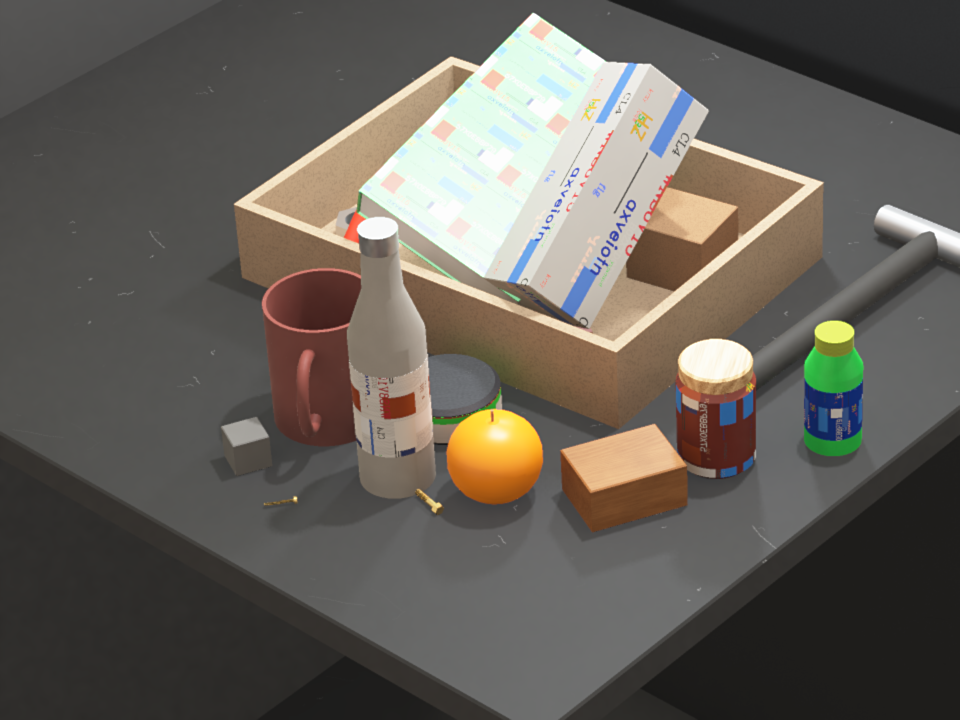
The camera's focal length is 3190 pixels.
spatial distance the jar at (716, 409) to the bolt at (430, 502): 23 centimetres
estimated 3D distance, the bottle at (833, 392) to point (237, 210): 56 centimetres
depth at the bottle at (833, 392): 247 centimetres
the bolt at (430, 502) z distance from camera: 247 centimetres
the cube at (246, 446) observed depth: 251 centimetres
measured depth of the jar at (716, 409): 244 centimetres
